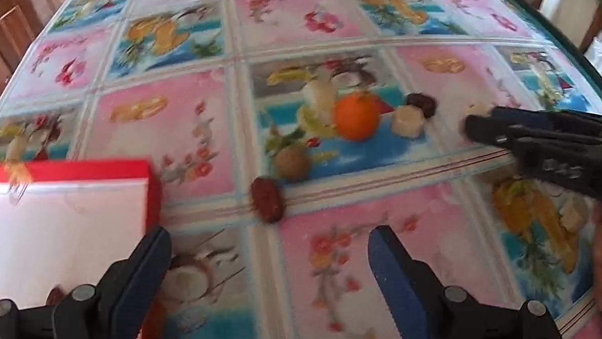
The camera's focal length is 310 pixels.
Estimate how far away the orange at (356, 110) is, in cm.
20.5
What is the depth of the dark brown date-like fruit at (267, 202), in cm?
18.1
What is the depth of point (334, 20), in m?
0.313
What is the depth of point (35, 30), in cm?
103.9
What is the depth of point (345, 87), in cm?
24.9
